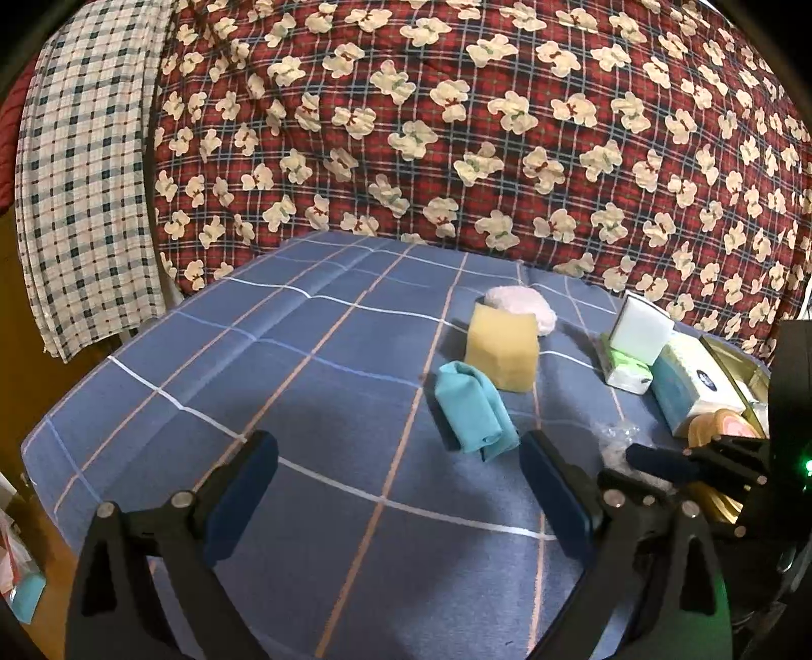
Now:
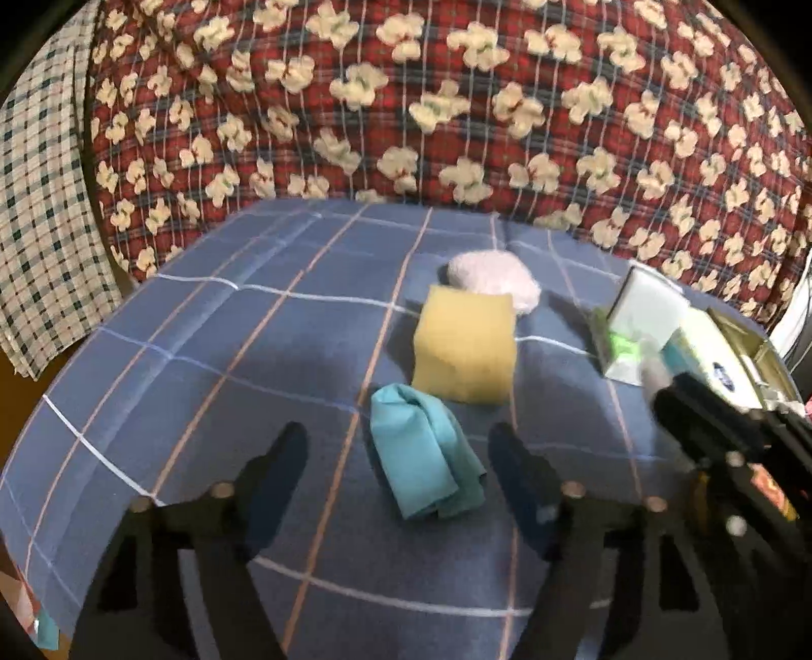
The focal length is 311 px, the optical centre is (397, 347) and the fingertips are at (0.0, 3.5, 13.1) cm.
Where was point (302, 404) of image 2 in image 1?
[377, 380]
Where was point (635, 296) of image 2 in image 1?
[629, 317]
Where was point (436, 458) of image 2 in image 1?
[486, 410]
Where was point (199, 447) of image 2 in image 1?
[289, 402]
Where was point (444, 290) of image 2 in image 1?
[487, 307]
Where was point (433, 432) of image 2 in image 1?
[484, 393]
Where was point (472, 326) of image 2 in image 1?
[508, 330]
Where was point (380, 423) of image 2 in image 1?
[444, 388]
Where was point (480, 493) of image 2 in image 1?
[517, 438]
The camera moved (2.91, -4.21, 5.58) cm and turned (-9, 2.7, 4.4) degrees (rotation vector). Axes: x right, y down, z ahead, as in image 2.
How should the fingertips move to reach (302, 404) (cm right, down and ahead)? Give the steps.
Same point in image 1: (377, 380)
Lens distortion: small
Without the rotation = (377, 380) rotated by (9, -2.7, -4.4) degrees = (363, 333)
Parallax in y = 333 - 404 = -71 px
Pixels from centre = 333 - 347 = -14 px
Depth = (focal length · move down - pixels from centre · move ahead) / parallax = (311 · (-4.21) - (-14) · 5.58) / (-71) = (-1309.31 - (-78.12)) / (-71) = -1231.19 / (-71) = 17.3 cm
Right of the camera ≈ -5.5 cm
Down from the camera ≈ 3.3 cm
From the fingertips = (right, down, depth) - fingertips = (-5.5, 3.3, 17.3) - (0.0, 3.5, 13.1) = (-5.5, -0.2, 4.2) cm
Would the fingertips close on that exact spot? no
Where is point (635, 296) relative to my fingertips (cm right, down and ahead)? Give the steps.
Same point in image 1: (629, 317)
Lens distortion: large, but it mostly cancels out here
Without the rotation = (629, 317) rotated by (9, -2.7, -4.4) degrees = (609, 251)
Parallax in y = 251 - 296 = -45 px
Pixels from centre = 251 - 347 = -96 px
Depth = (focal length · move down - pixels from centre · move ahead) / parallax = (311 · (-4.21) - (-96) · 5.58) / (-45) = (-1309.31 - (-535.68)) / (-45) = -773.63 / (-45) = 17.2 cm
Right of the camera ≈ 17.0 cm
Down from the camera ≈ -3.6 cm
From the fingertips = (right, down, depth) - fingertips = (17.0, -3.6, 17.2) - (0.0, 3.5, 13.1) = (17.0, -7.1, 4.1) cm
Would the fingertips close on that exact spot? no
